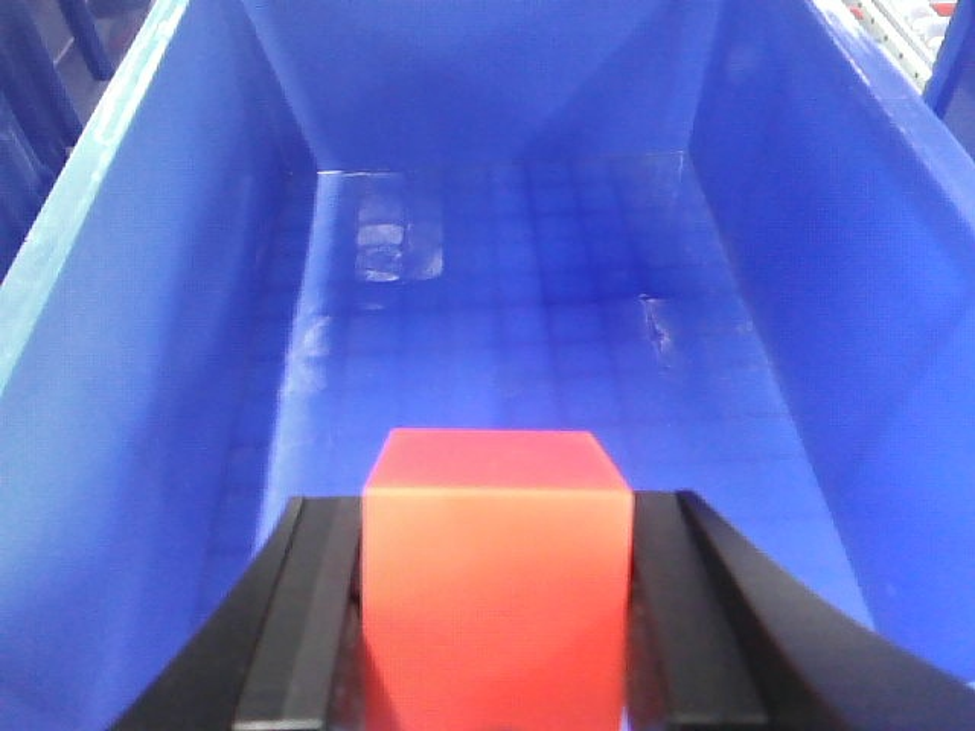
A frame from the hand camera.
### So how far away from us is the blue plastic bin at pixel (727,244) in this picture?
About 49.3 cm

